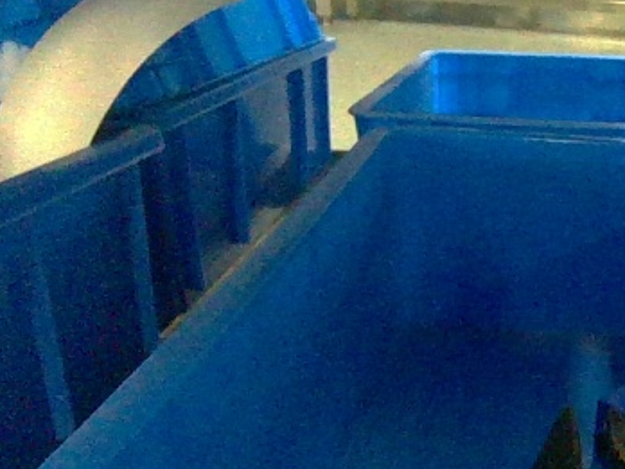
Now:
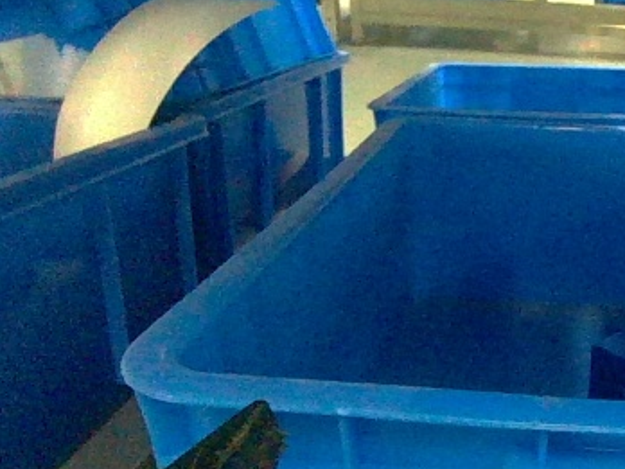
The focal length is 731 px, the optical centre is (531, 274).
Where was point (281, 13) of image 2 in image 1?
[256, 0]
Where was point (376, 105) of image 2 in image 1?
[357, 109]
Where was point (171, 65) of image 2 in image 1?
[119, 70]
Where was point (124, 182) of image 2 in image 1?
[59, 213]
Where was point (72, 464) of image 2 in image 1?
out of view
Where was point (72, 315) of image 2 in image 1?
out of view
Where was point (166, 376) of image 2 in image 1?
out of view
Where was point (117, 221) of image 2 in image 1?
[51, 259]
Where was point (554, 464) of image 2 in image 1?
out of view
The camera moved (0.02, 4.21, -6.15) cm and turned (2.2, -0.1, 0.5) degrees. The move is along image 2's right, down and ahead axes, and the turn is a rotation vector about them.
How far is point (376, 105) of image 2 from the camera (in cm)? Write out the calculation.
Same point in image 1: (357, 109)
Lens distortion: small
Without the rotation = (357, 109) rotated by (-2.2, 0.1, -0.5) degrees = (358, 140)
Disparity in y = 140 - 105 = 35 px
Pixels from centre = 140 - 274 = -134 px
Depth = (focal length * move down - pixels from centre * move ahead) / disparity = (731 * 4.21 - (-134) * (-6.15)) / 35 = (3077.51 - 824.1) / 35 = 2253.41 / 35 = 64.4 cm
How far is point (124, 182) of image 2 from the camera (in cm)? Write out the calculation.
Same point in image 1: (59, 213)
Lens distortion: small
Without the rotation = (59, 213) rotated by (-2.2, 0.1, -0.5) degrees = (62, 245)
Disparity in y = 245 - 182 = 63 px
Pixels from centre = 245 - 274 = -29 px
Depth = (focal length * move down - pixels from centre * move ahead) / disparity = (731 * 4.21 - (-29) * (-6.15)) / 63 = (3077.51 - 178.35) / 63 = 2899.16 / 63 = 46.0 cm
